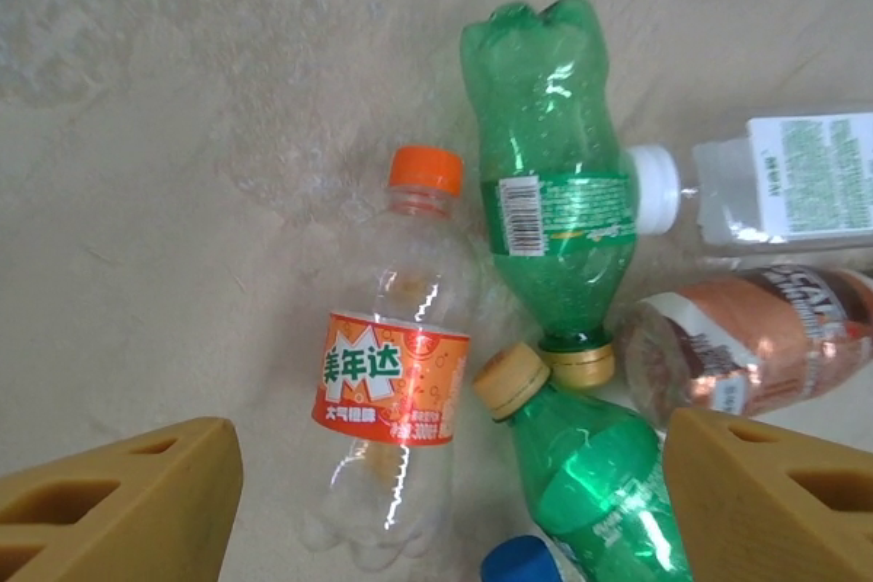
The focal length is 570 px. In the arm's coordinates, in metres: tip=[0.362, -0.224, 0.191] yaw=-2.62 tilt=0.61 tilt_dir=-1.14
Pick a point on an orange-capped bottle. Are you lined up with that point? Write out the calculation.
Orange-capped bottle: at (395, 380)
Where the gripper would land, going straight down: (426, 370)
Gap right in the image ~ -0.011 m
Gap up in the image ~ -0.004 m
Image right, in the arm's axes = (cos(yaw), sin(yaw)) = (cos(-2.62), sin(-2.62)) = (-0.867, -0.498)
Image up, in the arm's axes = (-sin(yaw), cos(yaw)) = (0.498, -0.867)
Move = gap right * image right + gap up * image up = -0.011 * (-0.867, -0.498) + (-0.004) * (0.498, -0.867) = (0.008, 0.009) m
Target = tip + move = (0.362, -0.224) + (0.008, 0.009) = (0.370, -0.215) m
Distance to move = sqrt(0.008**2 + 0.009**2) = 0.012 m
Lined up (within 0.02 m)? 0.012 < 0.02, so yes
